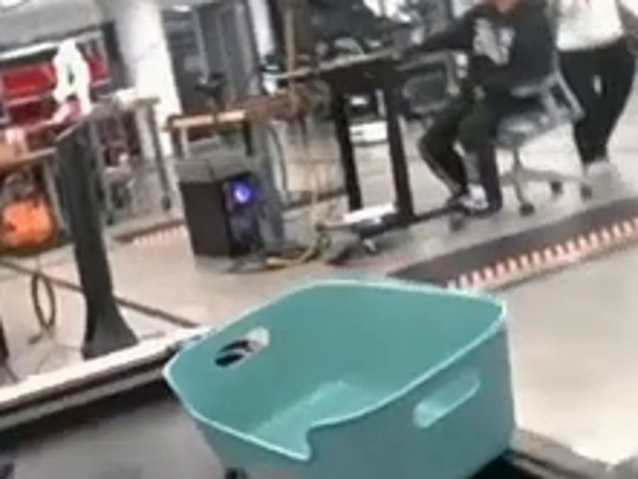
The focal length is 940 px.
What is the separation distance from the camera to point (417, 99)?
495.7 centimetres

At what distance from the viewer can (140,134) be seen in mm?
5006

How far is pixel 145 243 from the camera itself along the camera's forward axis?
500.4 cm

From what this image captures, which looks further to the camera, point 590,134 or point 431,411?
point 590,134

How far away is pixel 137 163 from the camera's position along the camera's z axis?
500.2 cm

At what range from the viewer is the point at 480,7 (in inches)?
190.15

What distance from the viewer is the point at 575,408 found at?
9.080ft

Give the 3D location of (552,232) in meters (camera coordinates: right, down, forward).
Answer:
(0.990, -0.015, 4.500)

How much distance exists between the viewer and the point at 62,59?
4.80 metres

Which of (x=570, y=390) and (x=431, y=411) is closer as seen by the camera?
(x=431, y=411)

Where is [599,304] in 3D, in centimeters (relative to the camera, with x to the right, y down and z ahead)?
(95.2, 24.3, 359.9)

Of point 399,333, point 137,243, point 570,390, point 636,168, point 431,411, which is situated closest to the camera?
point 431,411

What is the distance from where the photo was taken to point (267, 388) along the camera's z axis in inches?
27.28

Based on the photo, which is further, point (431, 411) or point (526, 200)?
point (526, 200)

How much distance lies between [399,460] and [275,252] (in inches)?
163.65

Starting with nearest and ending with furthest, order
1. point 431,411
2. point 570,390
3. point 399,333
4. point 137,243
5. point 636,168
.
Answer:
point 431,411 → point 399,333 → point 570,390 → point 137,243 → point 636,168

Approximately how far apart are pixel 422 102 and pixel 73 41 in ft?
5.84

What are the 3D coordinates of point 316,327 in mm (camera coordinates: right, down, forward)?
(-4, 64, 696)

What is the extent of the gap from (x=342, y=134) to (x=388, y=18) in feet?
2.21

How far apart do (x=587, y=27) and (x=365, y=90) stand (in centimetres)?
105.7

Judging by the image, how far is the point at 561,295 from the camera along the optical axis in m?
3.79

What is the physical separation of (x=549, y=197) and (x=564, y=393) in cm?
232.7

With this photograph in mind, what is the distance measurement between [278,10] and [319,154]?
2.631 ft
